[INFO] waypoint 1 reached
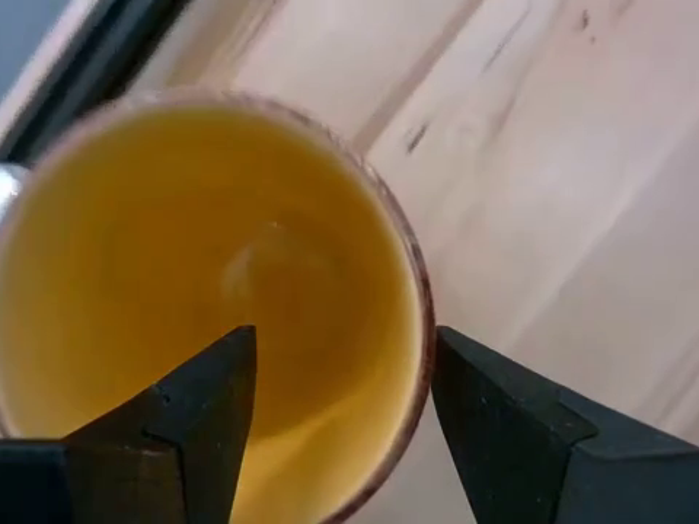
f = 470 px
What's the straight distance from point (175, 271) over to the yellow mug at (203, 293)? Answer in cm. 1.8
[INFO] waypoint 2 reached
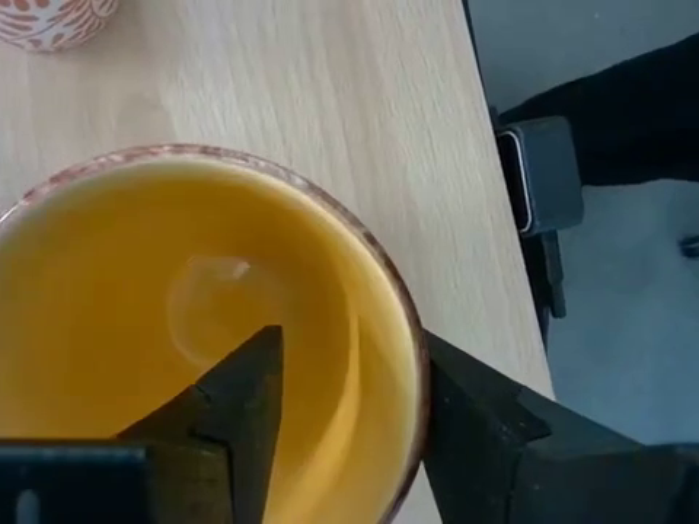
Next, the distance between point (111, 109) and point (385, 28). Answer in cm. 11.2
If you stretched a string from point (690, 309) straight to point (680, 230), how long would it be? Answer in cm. 19.6
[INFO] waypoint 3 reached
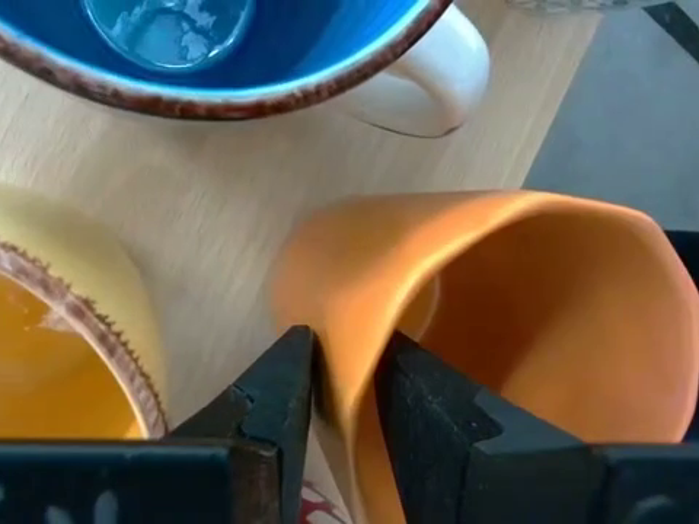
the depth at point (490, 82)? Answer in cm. 19.0
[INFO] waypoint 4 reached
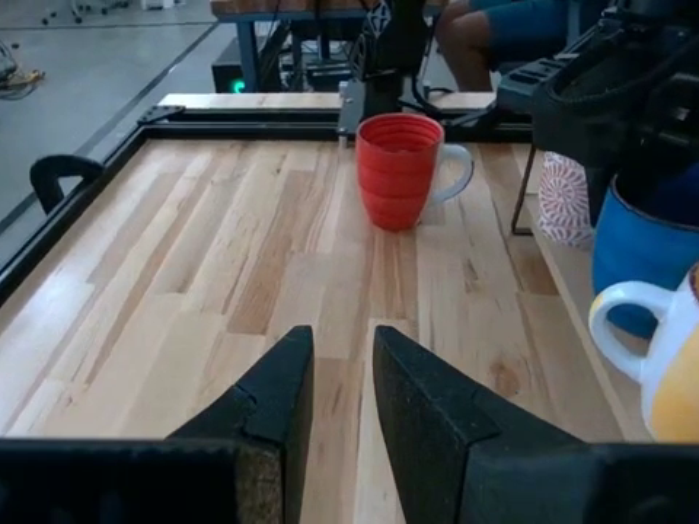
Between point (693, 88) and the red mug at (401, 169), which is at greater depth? red mug at (401, 169)
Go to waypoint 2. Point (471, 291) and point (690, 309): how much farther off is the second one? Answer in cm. 102.2
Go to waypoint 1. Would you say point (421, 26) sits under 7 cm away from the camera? Nope
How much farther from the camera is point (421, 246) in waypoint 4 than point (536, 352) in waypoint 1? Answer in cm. 32.7
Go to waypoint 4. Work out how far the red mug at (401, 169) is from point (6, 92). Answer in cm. 407.1
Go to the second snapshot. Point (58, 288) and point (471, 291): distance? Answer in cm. 15.8
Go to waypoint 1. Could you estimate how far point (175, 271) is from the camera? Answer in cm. 13.8
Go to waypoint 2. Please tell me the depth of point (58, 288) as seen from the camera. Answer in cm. 9.4
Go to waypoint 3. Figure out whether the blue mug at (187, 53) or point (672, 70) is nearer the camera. blue mug at (187, 53)
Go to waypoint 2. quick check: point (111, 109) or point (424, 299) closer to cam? point (111, 109)
